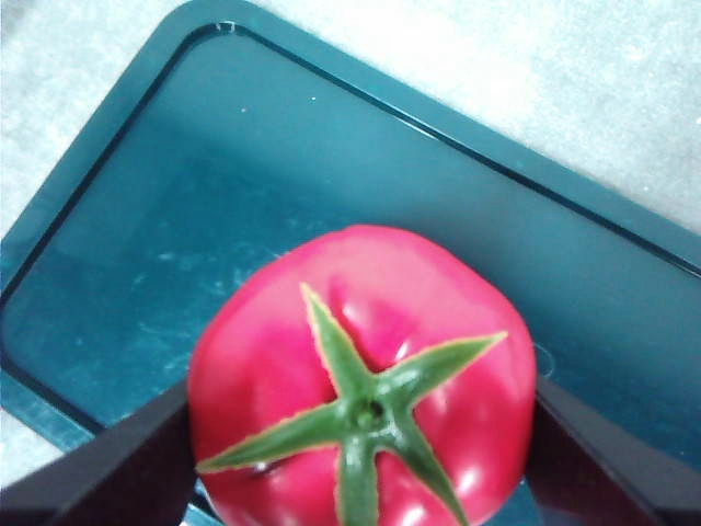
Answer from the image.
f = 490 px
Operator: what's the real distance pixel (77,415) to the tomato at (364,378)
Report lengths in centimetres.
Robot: 11.7 cm.
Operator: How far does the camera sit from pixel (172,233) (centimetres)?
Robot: 16.4 cm.
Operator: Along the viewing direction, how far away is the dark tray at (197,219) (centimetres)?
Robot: 16.5 cm.
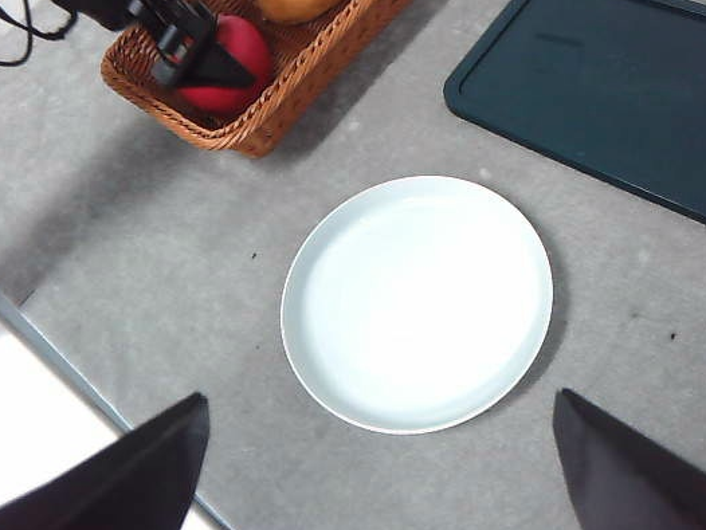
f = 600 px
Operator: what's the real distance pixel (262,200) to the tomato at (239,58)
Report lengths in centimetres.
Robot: 11.3 cm.
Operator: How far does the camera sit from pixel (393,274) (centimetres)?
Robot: 42.8 cm.
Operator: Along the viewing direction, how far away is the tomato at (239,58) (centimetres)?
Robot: 48.5 cm.
